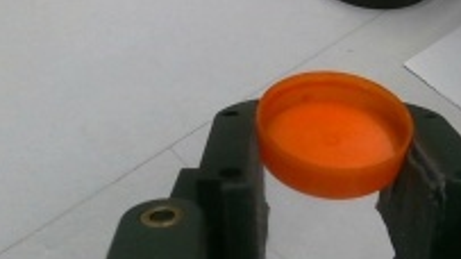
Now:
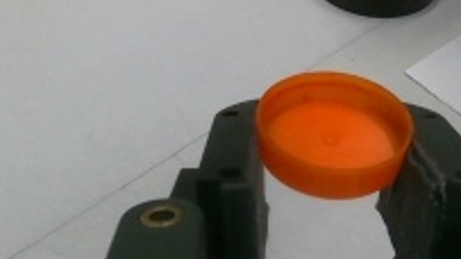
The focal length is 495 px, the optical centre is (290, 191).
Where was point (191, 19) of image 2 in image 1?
[187, 10]
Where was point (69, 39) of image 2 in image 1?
[63, 30]
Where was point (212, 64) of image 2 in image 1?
[208, 56]
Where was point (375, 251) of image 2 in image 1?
[372, 246]
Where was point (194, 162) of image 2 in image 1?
[192, 159]
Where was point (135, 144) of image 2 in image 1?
[129, 136]
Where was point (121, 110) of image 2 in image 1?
[116, 102]
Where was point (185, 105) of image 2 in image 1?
[180, 97]
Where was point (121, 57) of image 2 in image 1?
[116, 49]
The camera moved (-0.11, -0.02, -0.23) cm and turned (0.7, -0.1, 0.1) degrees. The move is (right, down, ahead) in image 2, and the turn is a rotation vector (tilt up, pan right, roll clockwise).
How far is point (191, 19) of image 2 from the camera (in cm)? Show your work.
Match in image 1: (187, 10)
Lens distortion: small
Corrected for the turn = (187, 10) rotated by (-0.7, 0.1, -0.1) degrees = (188, 17)
Shift in x = 188 - 191 = -3 px, too small to triangulate
Estimated depth ≈ 23.7 cm
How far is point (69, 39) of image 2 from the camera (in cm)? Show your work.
Match in image 1: (63, 30)
Lens distortion: small
Corrected for the turn = (63, 30) rotated by (-0.7, 0.1, -0.1) degrees = (65, 37)
Shift in x = 65 - 69 = -4 px, too small to triangulate
Estimated depth ≈ 22.5 cm
